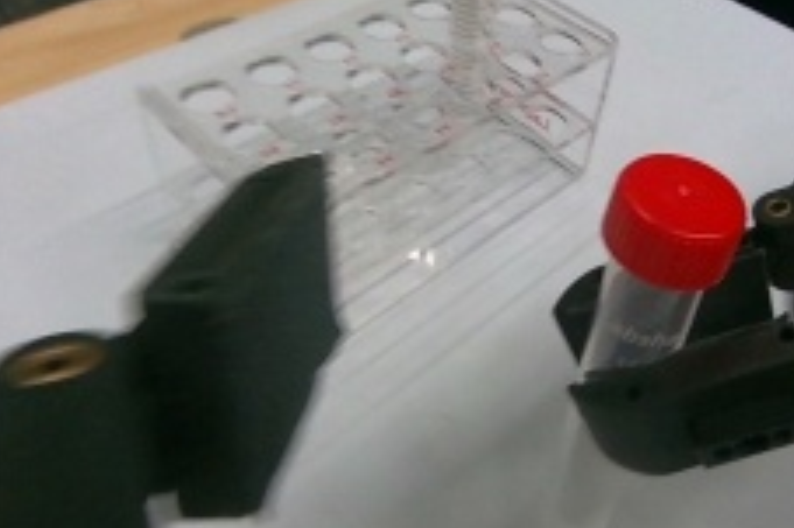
- the red cap at pixel 680,215 aperture needed (centimeters): 2
- measured depth of the red cap at pixel 680,215 (centimeters): 11
